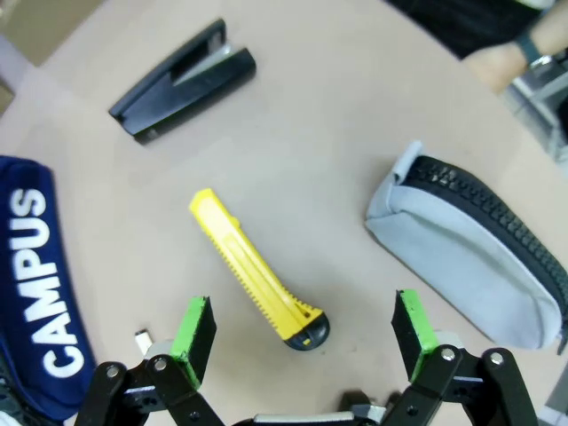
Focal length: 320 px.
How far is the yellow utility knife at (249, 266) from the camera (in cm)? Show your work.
True size ~ 14.6 cm
Opposite edges: (191, 203), (320, 344)
Apparent size = sqrt((320 - 191)**2 + (344 - 203)**2) = 191 px
Distance = focal length * true size / apparent size = 320 * 14.6 / 191 = 24.5 cm
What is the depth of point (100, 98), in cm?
24.3
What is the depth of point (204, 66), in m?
0.23
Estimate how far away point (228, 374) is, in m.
0.23
